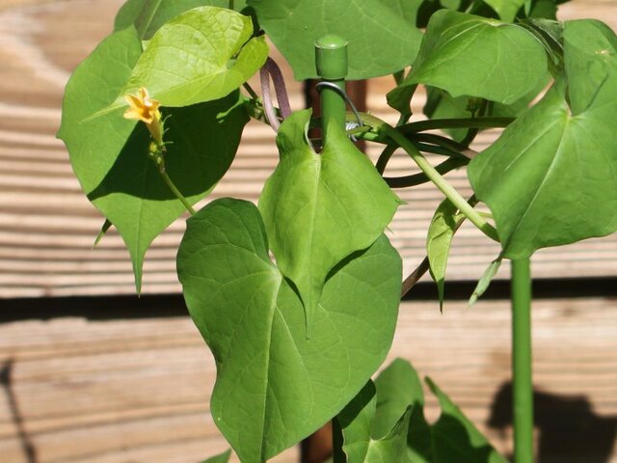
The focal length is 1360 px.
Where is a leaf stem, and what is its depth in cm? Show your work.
Location: (434, 176)
Opposite edges: (362, 114), (498, 240)
Size in pixels = √((498 − 362)² + (240 − 114)²) = 185 px
Actual size ≈ 8.0 cm
Distance = focal length × actual size ÷ size in pixels = 1360 × 8.0 ÷ 185 = 58.8 cm
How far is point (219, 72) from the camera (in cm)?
59.2
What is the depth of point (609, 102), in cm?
54.5
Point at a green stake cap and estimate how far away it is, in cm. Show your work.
Location: (332, 57)
Opposite edges: (330, 34), (333, 79)
Size in pixels = √((333 − 330)² + (79 − 34)²) = 45 px
Actual size ≈ 2.0 cm
Distance = focal length × actual size ÷ size in pixels = 1360 × 2.0 ÷ 45 = 60.4 cm
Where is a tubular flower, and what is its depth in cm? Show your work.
Location: (146, 113)
Opposite edges: (130, 94), (162, 143)
Size in pixels = √((162 − 130)² + (143 − 94)²) = 59 px
Actual size ≈ 2.5 cm
Distance = focal length × actual size ÷ size in pixels = 1360 × 2.5 ÷ 59 = 57.6 cm
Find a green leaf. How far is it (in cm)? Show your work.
Location: (129, 142)
Opposite edges: (87, 59), (181, 211)
Size in pixels = √((181 − 87)² + (211 − 59)²) = 179 px
Actual size ≈ 8.6 cm
Distance = focal length × actual size ÷ size in pixels = 1360 × 8.6 ÷ 179 = 65.3 cm
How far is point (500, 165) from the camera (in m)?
0.531
